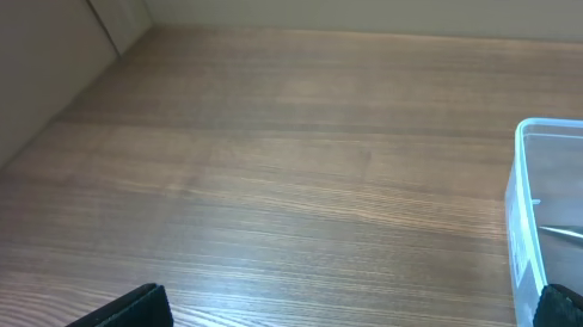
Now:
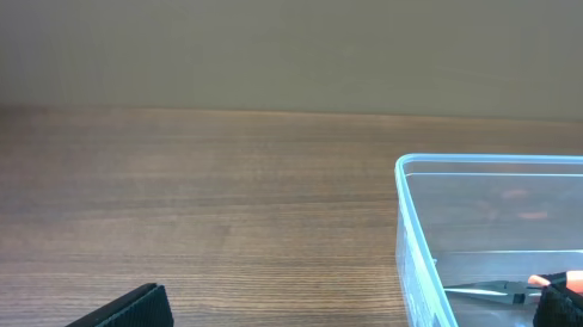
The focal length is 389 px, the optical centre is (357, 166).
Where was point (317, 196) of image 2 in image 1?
[441, 129]
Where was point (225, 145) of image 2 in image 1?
[361, 71]
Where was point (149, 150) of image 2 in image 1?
[301, 75]
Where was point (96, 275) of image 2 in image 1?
[282, 183]
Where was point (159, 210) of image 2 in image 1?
[316, 134]
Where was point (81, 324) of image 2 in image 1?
on the gripper
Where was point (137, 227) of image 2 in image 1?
[303, 147]
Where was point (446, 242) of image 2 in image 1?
[552, 187]
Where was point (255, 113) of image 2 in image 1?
[385, 36]
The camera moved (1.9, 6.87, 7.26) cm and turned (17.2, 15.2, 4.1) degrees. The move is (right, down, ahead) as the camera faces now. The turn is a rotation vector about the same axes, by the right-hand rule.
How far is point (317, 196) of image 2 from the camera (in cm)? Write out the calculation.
In image 1: (441, 129)
Lens distortion: small
Corrected for the turn = (441, 129) rotated by (-17.2, -15.2, -4.1) degrees = (338, 245)
Disparity in y = 245 − 196 = 49 px
Pixels from centre = 245 − 166 = 79 px
Depth = (focal length × move down − pixels from centre × move ahead) ÷ disparity = (389 × 6.87 − 79 × 7.26) ÷ 49 = (2672.43 − 573.54) ÷ 49 = 2098.89 ÷ 49 = 42.8 cm
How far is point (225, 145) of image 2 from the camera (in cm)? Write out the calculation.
In image 1: (361, 71)
Lens distortion: small
Corrected for the turn = (361, 71) rotated by (-17.2, -15.2, -4.1) degrees = (253, 193)
Disparity in y = 193 − 145 = 48 px
Pixels from centre = 193 − 166 = 27 px
Depth = (focal length × move down − pixels from centre × move ahead) ÷ disparity = (389 × 6.87 − 27 × 7.26) ÷ 48 = (2672.43 − 196.02) ÷ 48 = 2476.41 ÷ 48 = 51.6 cm
